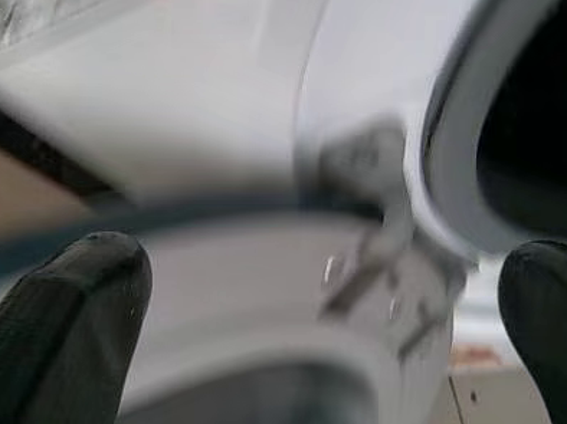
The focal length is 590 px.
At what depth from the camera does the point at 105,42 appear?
0.200m

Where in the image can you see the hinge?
(380,242)

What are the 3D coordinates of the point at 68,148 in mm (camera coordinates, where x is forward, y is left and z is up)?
(247, 91, 26)

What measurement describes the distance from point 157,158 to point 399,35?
11.4 centimetres

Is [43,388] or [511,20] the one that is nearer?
[43,388]

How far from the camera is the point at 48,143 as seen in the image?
0.800 ft

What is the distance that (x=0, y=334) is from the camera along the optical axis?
66 millimetres

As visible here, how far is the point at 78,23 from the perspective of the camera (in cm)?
19.3

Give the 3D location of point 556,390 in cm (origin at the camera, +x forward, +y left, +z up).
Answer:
(8.5, -4.1, -2.7)

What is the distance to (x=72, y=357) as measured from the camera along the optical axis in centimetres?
6.9

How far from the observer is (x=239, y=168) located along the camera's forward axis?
0.269m

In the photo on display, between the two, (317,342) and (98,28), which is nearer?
(98,28)

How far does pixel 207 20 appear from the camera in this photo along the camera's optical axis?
197 mm

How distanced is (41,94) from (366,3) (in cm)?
12.5

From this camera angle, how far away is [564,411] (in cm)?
8.3

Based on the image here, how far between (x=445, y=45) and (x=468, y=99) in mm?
34

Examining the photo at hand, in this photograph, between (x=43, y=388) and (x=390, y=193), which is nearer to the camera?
(x=43, y=388)
